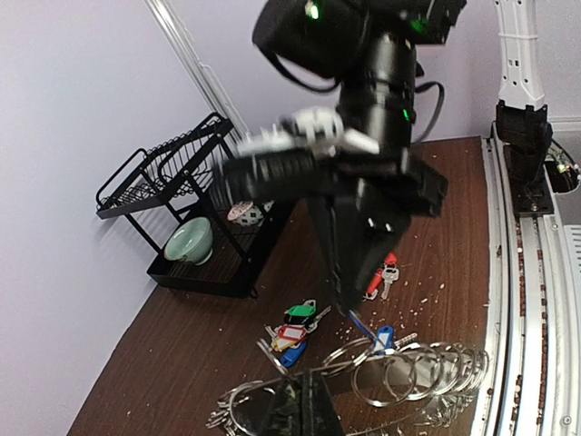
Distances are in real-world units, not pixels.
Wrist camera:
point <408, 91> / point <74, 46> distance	29 in
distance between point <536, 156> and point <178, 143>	26 in
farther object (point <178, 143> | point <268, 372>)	Point <178, 143>
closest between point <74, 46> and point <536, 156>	Point <536, 156>
